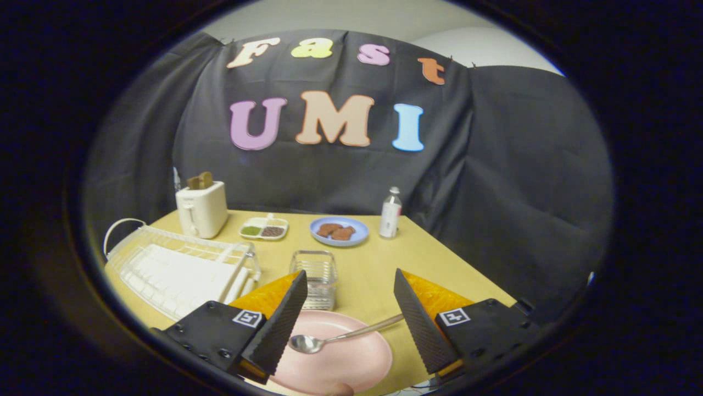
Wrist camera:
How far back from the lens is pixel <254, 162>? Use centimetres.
73.9
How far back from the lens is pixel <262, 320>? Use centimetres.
6.1
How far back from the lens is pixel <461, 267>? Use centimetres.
45.4
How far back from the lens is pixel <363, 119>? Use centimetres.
78.3
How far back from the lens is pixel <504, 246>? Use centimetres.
65.4
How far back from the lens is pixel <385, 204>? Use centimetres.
61.2
